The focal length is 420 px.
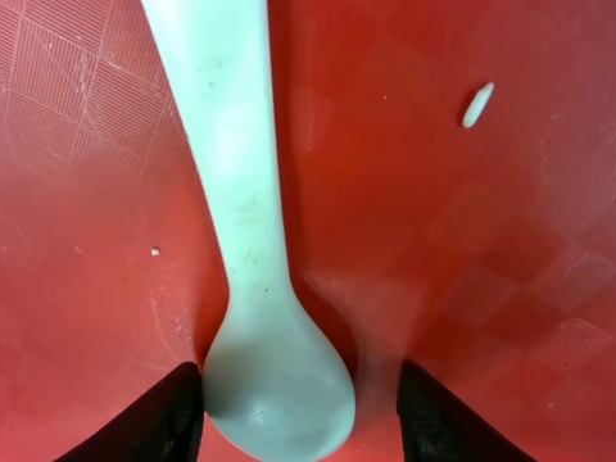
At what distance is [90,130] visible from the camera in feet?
0.245

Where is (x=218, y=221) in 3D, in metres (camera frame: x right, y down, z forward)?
(-0.017, -0.002, 0.078)

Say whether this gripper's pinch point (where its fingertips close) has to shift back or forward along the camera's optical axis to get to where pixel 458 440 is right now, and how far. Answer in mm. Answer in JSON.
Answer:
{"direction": "back", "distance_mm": 33}

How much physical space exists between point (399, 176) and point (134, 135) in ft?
0.159

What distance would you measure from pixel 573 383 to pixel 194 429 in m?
0.085

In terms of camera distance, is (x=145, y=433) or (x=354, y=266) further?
(x=354, y=266)

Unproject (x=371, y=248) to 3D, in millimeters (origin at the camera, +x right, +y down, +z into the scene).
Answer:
(12, 3, 82)

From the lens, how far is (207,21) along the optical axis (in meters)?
0.061

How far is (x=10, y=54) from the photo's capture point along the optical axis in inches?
2.72

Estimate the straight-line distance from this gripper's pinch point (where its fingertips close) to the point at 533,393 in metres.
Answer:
0.055

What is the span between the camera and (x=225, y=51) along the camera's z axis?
0.063 meters

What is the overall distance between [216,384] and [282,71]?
67 millimetres

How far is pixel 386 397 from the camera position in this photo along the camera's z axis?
10.1cm

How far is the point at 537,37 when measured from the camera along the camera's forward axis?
0.206 ft

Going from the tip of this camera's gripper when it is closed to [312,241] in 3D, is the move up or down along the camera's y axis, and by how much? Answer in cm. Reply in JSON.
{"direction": "up", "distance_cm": 3.2}

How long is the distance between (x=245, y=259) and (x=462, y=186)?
0.042 metres

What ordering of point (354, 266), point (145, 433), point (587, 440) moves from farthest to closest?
point (587, 440)
point (354, 266)
point (145, 433)

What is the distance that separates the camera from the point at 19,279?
0.092 meters

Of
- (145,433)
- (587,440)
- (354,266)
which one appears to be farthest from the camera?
(587,440)

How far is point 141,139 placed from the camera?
0.245 ft

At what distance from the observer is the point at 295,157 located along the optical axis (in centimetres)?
7.4

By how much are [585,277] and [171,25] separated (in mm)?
88

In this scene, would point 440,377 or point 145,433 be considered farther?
point 440,377

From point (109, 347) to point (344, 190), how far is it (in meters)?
0.070

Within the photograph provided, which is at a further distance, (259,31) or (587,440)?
(587,440)

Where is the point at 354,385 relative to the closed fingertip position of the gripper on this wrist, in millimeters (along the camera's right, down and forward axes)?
(13, 3, 5)

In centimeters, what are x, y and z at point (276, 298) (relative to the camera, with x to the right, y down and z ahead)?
(-0.6, 1.3, 8.3)
